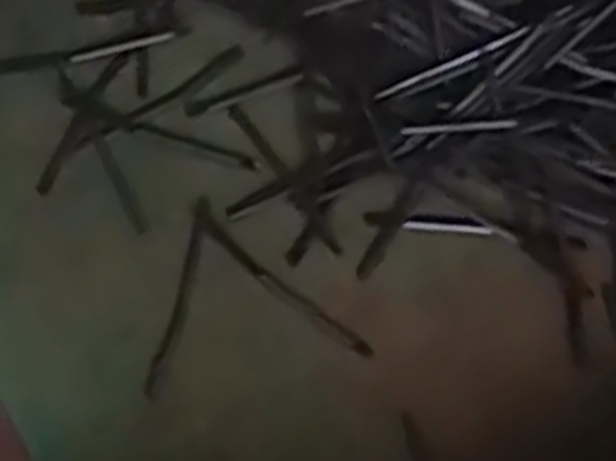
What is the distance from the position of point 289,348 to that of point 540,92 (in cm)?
16.9

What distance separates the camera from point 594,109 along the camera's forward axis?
525mm

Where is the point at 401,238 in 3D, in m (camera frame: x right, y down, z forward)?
(0.041, 0.004, 0.504)

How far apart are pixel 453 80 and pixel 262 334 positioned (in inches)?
5.94

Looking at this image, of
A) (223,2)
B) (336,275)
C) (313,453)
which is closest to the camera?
(313,453)

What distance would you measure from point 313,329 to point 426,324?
4.8 centimetres

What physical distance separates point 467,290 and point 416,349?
0.120ft

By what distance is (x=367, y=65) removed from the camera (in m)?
0.535

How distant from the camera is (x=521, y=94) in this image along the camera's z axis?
0.528 meters

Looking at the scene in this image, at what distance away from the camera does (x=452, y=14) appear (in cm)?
53.1

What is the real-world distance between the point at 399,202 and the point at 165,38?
0.141m

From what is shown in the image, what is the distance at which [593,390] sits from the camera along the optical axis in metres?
0.467

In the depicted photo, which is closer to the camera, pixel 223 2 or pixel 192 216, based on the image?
pixel 192 216

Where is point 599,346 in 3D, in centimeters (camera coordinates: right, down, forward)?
(12.0, 4.9, 47.8)

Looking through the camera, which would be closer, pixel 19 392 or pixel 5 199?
pixel 19 392

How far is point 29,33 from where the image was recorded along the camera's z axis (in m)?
0.540

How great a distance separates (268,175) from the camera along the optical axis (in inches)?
20.23

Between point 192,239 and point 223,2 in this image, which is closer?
point 192,239

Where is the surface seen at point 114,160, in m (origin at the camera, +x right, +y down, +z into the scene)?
(-0.089, -0.033, 0.511)

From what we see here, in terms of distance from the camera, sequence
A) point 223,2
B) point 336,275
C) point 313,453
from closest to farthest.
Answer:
point 313,453 → point 336,275 → point 223,2

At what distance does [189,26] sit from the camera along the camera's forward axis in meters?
0.548

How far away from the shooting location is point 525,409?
461 millimetres

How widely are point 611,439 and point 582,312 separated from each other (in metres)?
0.057
